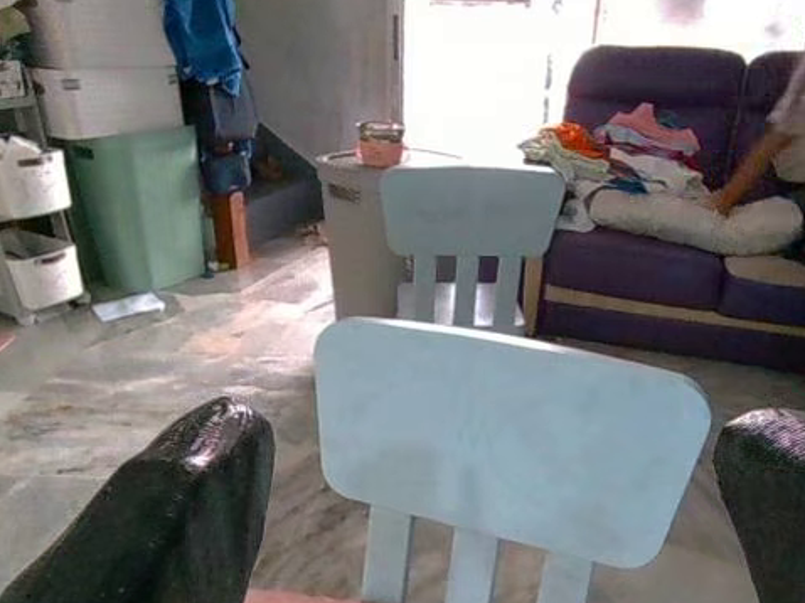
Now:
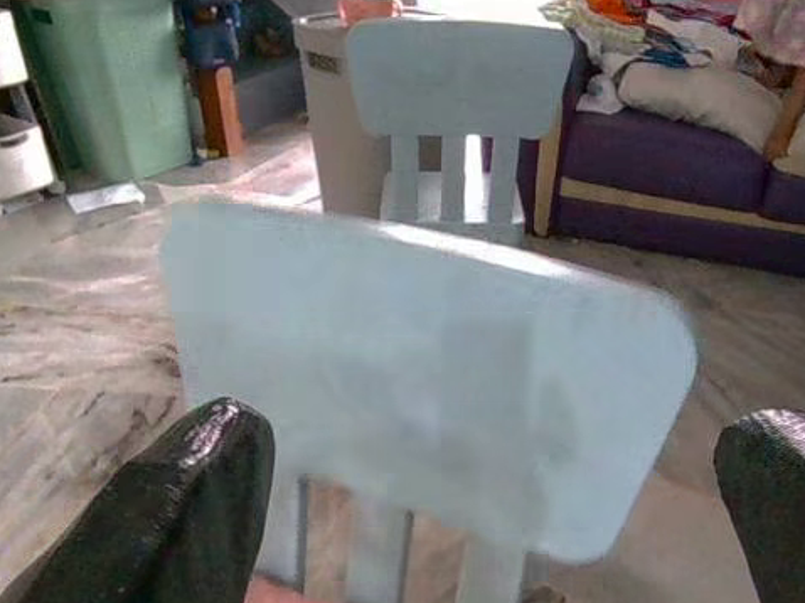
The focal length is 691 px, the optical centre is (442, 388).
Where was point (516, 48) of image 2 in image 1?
[518, 186]
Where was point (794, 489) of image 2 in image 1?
on the gripper
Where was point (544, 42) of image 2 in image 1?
[542, 181]
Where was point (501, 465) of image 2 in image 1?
[575, 497]
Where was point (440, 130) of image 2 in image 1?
[455, 251]
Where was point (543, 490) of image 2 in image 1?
[606, 514]
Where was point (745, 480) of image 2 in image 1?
on the gripper
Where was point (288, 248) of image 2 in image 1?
[420, 347]
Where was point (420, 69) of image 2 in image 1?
[440, 203]
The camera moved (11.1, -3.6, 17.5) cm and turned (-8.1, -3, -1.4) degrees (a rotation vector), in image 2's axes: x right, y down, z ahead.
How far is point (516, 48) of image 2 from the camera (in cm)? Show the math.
Match in image 1: (518, 186)
Lens distortion: small
Without the rotation = (518, 186) rotated by (8.1, 3, 1.4) degrees = (567, 75)
Parallax in x = 567 - 516 = 51 px
Pixels from centre = 567 - 442 = 125 px
Depth = (focal length × move right - pixels from centre × move ahead) / parallax = (691 × 11.1 - 125 × 17.5) / 51 = (7670.1 - 2187.5) / 51 = 5482.6 / 51 = 107.5 cm
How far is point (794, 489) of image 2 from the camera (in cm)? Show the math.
Match in image 1: it moves with the camera, so can't triangulate
Depth ≈ 8.3 cm
